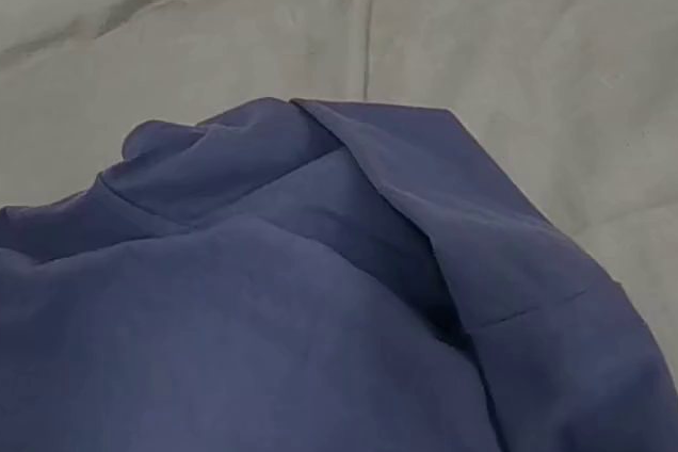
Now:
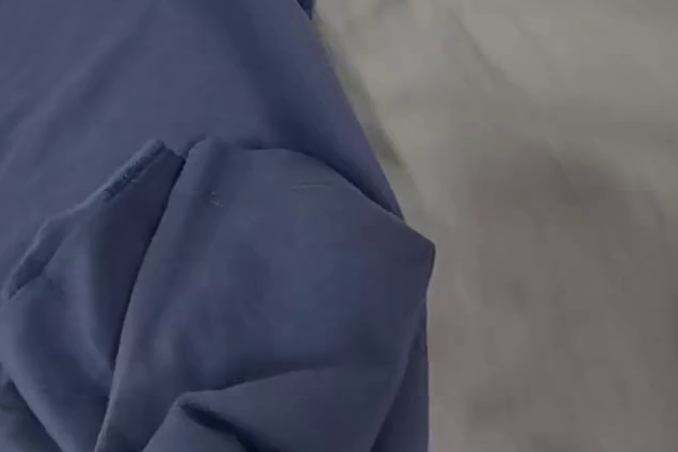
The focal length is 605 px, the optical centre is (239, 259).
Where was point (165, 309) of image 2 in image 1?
out of view
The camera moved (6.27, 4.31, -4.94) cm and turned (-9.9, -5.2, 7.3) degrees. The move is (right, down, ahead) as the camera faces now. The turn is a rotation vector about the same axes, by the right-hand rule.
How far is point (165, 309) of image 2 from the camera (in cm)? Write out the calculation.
In image 1: out of view, so can't triangulate
Depth by eye: about 16.6 cm
